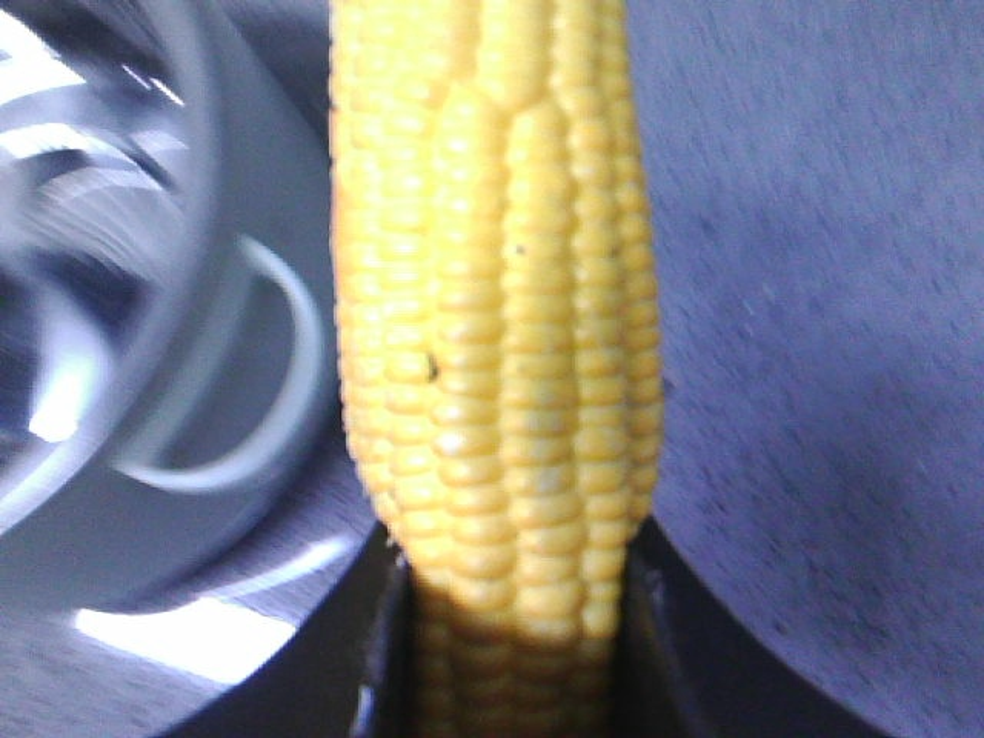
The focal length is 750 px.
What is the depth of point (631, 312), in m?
0.090
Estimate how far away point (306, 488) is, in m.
0.318
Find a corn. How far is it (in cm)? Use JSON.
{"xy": [494, 249], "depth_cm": 8.2}
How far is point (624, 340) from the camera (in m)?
0.089
